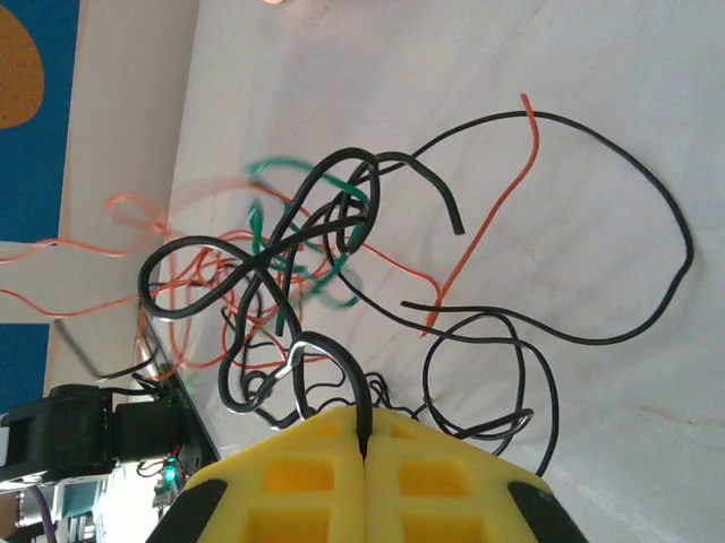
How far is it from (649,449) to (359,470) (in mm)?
104

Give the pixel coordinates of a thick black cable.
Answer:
[341, 362]

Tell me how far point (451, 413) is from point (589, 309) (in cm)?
7.3

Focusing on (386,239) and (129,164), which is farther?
(129,164)

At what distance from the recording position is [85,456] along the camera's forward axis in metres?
0.405

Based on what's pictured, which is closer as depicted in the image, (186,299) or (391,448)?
(391,448)

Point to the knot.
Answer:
(296, 250)

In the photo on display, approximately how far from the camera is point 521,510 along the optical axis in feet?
0.188

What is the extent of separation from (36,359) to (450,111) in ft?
2.453

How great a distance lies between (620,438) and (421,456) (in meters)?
0.094

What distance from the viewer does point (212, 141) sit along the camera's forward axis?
486 mm

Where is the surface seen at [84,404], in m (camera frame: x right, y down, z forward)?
(-0.264, 0.127, 0.422)

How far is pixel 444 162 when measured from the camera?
200 millimetres

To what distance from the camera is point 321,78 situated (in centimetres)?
29.8

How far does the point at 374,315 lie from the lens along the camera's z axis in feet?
0.766

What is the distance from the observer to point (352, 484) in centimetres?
6.3

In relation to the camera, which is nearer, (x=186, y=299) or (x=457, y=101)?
(x=457, y=101)

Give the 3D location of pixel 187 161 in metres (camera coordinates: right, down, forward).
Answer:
(-0.223, -0.143, 0.573)

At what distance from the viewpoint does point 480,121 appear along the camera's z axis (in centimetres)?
18.5
